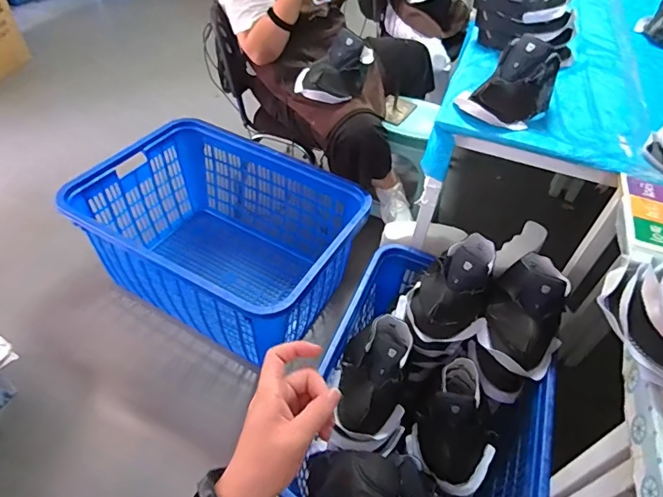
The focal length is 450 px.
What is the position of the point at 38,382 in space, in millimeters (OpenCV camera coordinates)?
(-873, 401, 1330)

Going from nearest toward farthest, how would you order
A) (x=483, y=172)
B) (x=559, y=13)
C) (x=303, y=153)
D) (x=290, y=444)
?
(x=290, y=444)
(x=559, y=13)
(x=303, y=153)
(x=483, y=172)

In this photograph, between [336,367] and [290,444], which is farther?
[336,367]

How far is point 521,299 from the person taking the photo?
1040 millimetres

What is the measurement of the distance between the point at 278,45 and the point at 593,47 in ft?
3.34

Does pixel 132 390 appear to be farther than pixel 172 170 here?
No

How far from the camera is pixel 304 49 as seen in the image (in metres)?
1.48

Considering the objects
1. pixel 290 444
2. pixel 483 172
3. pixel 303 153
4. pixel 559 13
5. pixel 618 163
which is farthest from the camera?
pixel 483 172

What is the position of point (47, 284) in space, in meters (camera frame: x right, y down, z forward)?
(-1.069, 0.135, 1.681)

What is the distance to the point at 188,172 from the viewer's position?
1.75 meters

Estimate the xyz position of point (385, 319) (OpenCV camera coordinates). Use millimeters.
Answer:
(130, 172, 1079)

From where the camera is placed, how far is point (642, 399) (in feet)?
2.05

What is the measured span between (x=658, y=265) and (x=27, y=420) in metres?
1.54

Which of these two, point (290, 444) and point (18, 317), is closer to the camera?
point (290, 444)

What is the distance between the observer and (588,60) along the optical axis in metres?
1.38

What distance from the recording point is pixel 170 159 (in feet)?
5.43

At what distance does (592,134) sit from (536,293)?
0.41 m

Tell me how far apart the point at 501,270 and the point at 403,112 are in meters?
0.78

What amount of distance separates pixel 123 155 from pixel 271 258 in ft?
2.04

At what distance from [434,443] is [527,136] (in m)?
0.75

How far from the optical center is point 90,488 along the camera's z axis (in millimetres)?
1255

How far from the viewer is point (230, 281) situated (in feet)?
5.38

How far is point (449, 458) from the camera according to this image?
1.01 meters
